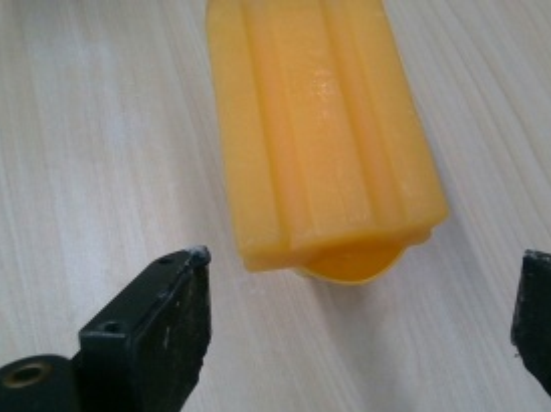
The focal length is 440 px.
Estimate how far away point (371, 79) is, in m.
0.162
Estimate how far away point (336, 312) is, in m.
0.219
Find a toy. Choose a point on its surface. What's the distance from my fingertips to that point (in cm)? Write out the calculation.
Where the fingertips would meet: pixel (353, 266), depth ≈ 11.2 cm
Toy: pixel (320, 129), depth ≈ 15.4 cm
Forward = object depth − fingertip depth = 15.4 − 11.2 = 4.2 cm
Right of the fingertips ≈ -0.8 cm
Down from the fingertips ≈ -4.6 cm
Total distance = √(forward² + right² + down²) = √(4.2² + (-0.8)² + (-4.6)²) = 6.3 cm
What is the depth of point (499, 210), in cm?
24.0
